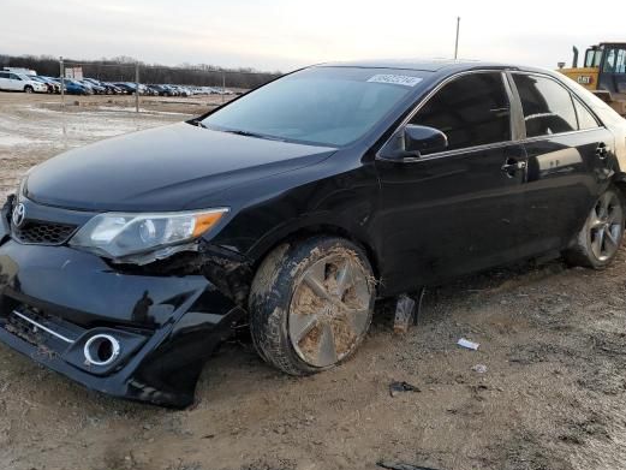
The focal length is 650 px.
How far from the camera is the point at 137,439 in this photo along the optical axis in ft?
9.02

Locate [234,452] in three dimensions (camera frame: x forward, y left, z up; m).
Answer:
(2.68, 0.32, -0.90)

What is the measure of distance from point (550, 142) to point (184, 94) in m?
66.4

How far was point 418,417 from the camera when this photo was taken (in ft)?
9.86

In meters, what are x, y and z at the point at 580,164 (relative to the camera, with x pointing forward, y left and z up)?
(4.77, -1.96, 0.52)

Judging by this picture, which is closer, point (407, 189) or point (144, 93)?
point (407, 189)

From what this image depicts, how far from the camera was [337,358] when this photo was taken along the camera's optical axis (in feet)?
11.1

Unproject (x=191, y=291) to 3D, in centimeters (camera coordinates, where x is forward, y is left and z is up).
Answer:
(277, 51, -24)

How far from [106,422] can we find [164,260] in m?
0.77

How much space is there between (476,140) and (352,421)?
77.3 inches

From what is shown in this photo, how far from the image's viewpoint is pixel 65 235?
292 cm

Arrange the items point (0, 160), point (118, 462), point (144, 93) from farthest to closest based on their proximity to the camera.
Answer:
1. point (144, 93)
2. point (0, 160)
3. point (118, 462)

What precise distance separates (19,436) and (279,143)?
1905 millimetres

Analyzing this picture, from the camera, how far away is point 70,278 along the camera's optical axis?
2.79m

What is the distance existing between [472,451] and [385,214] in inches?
51.8

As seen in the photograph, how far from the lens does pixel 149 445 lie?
8.90 feet

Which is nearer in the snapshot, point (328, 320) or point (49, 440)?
point (49, 440)

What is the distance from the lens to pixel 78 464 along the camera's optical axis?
256cm

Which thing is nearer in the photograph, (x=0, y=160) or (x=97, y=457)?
(x=97, y=457)

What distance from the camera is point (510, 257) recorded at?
173 inches

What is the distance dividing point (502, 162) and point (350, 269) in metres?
1.40

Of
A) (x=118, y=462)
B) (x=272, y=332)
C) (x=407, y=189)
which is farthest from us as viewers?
(x=407, y=189)

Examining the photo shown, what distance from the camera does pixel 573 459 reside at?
2.71m
